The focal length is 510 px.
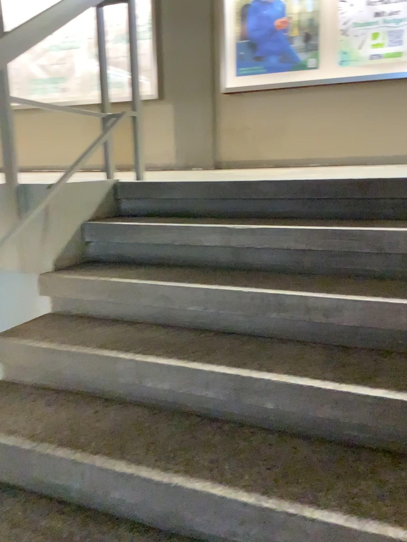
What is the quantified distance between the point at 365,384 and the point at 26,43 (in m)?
1.54

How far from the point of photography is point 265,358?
4.87 feet

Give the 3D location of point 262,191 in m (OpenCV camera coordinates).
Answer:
(0.26, -0.35, 2.25)

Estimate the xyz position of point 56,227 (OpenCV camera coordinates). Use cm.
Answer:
(-58, -17, 201)

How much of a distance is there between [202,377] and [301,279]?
54cm

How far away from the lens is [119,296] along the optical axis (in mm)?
1811

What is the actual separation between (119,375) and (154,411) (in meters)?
0.15

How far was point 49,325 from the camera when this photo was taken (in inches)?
71.8

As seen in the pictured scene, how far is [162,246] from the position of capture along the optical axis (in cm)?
204

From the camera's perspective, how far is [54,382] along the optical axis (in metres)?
1.71

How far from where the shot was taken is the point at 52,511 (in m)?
1.34

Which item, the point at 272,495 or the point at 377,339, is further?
the point at 377,339

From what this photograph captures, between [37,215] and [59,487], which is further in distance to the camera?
[37,215]

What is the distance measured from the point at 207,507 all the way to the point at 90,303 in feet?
3.04

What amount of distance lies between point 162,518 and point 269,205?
1321mm

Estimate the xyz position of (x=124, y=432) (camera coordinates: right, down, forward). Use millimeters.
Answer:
(-219, 447, 1405)

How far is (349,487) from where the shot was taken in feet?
3.79

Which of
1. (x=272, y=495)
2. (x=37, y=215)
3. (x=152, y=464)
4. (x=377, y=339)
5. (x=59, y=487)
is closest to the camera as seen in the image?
(x=272, y=495)

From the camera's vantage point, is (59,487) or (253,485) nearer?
(253,485)

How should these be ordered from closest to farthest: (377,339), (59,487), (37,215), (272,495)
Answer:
(272,495) → (59,487) → (377,339) → (37,215)

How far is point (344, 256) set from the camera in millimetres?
1773

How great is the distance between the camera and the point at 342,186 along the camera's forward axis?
2148 millimetres

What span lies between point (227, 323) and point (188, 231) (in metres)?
0.47
